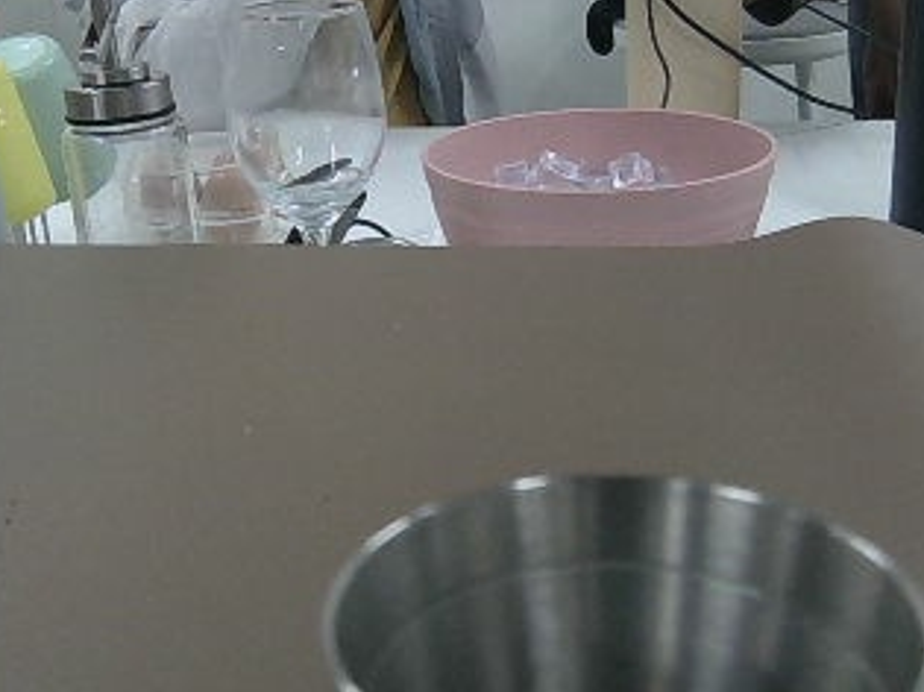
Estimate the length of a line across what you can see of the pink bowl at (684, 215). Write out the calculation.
True span ≈ 17.8 cm
Edge pixels: (426, 177), (770, 177)
Span in the image = 770 - 426 = 344 px
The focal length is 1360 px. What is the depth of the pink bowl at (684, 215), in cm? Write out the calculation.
Depth = focal length · true span / span in the image = 1360 · 17.8 / 344 = 70.4 cm
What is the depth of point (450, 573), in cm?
12.5
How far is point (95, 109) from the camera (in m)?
0.64
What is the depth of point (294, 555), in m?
0.34
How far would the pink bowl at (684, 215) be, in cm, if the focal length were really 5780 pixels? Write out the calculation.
Depth = focal length · true span / span in the image = 5780 · 17.8 / 344 = 299.1 cm
